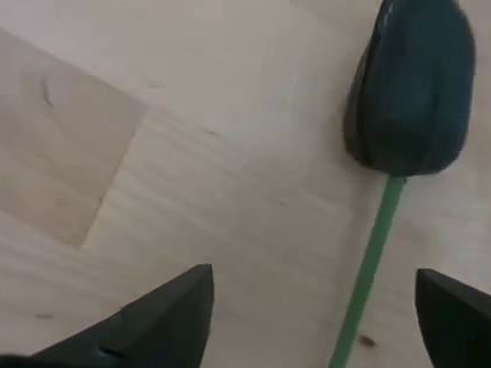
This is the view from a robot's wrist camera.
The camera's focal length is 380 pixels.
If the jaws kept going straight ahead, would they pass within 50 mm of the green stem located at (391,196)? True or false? True
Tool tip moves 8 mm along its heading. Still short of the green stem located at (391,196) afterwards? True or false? True
